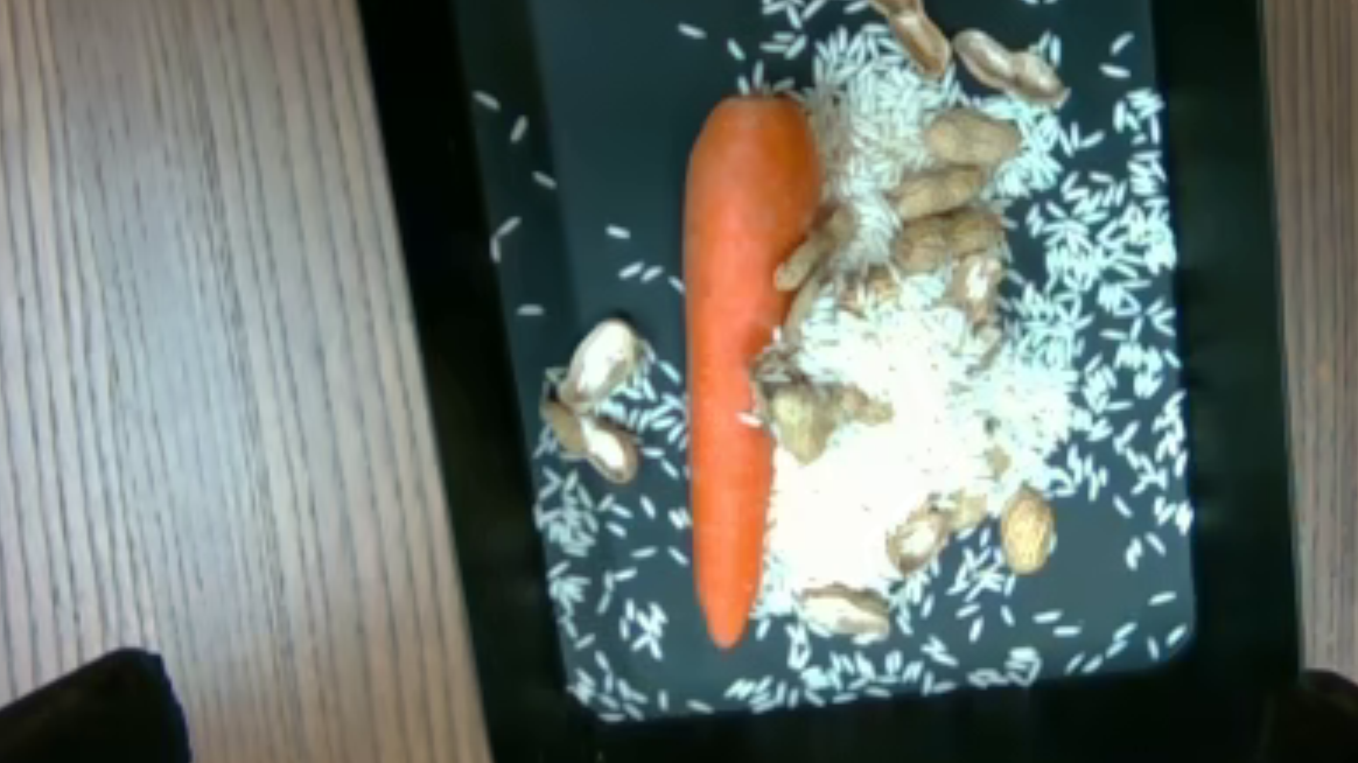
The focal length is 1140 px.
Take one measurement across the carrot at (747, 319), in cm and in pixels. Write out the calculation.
Physical size ≈ 13.7 cm
Endpoints: (731, 646), (758, 101)
Size in pixels = √((758 - 731)² + (646 - 101)²) = 546 px
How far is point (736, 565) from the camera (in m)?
0.282
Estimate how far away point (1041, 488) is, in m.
0.288
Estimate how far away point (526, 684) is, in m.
0.300
